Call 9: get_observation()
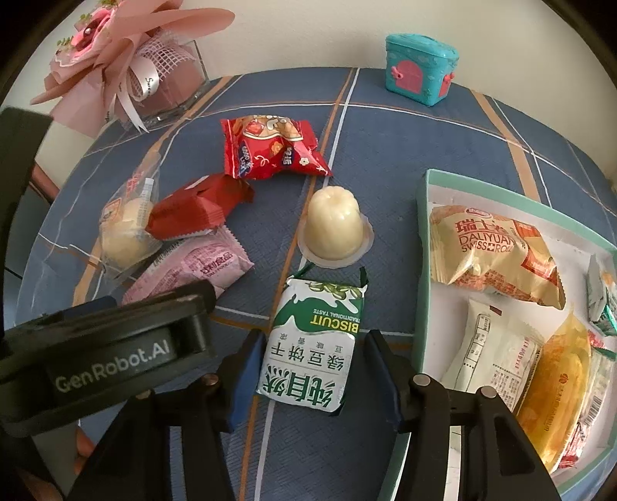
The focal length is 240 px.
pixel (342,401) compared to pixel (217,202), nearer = Pixel (342,401)
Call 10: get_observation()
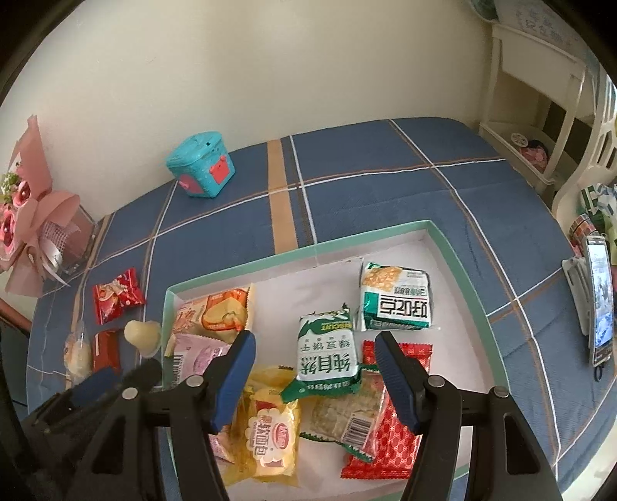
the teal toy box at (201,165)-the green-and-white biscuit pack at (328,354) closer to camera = The green-and-white biscuit pack
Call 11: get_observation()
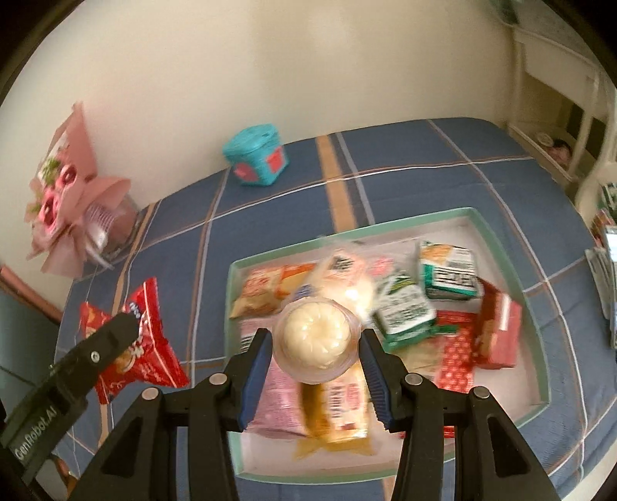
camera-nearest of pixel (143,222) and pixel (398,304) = Pixel (398,304)
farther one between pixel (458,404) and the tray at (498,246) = The tray at (498,246)
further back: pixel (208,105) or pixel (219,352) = Pixel (208,105)
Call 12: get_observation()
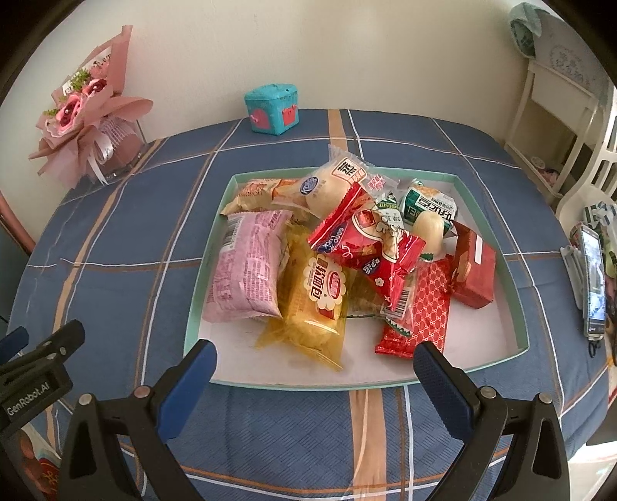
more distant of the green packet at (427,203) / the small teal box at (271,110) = The small teal box
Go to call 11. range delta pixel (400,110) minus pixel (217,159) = -5.7 cm
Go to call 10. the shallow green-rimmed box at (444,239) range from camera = 20.1 cm
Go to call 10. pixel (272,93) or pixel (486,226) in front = Pixel (486,226)
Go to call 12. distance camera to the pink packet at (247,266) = 15.6 cm
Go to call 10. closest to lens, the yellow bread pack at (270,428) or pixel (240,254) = The yellow bread pack at (270,428)
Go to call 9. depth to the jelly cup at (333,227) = 12.1 cm
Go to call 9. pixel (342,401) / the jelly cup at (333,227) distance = 8.6 cm
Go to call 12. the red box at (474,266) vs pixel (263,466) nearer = Pixel (263,466)
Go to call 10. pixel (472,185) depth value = 26.8 cm
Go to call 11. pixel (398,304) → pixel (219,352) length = 19.3 cm
